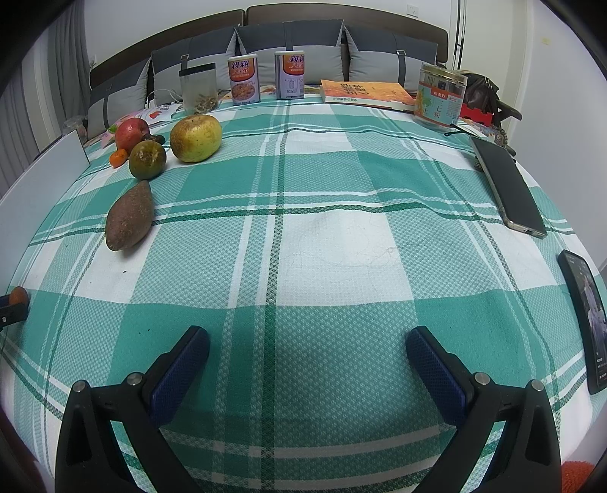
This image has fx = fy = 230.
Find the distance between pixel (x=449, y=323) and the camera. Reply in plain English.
Pixel (x=449, y=323) appears at a camera distance of 11.1 centimeters.
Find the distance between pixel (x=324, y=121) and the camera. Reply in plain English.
Pixel (x=324, y=121) appears at a camera distance of 30.8 centimeters.
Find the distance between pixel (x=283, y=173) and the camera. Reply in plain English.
Pixel (x=283, y=173) appears at a camera distance of 20.5 centimeters.
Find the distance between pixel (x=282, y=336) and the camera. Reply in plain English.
Pixel (x=282, y=336) appears at a camera distance of 11.0 centimeters.
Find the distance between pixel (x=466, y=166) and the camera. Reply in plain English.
Pixel (x=466, y=166) appears at a camera distance of 23.5 centimeters.
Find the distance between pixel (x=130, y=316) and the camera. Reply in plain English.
Pixel (x=130, y=316) appears at a camera distance of 11.3 centimeters.
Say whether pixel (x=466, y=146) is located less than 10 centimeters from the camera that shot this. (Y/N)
N
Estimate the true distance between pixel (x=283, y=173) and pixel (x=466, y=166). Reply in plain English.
Measured point to point, pixel (x=283, y=173) and pixel (x=466, y=166) are 23.6 centimeters apart.
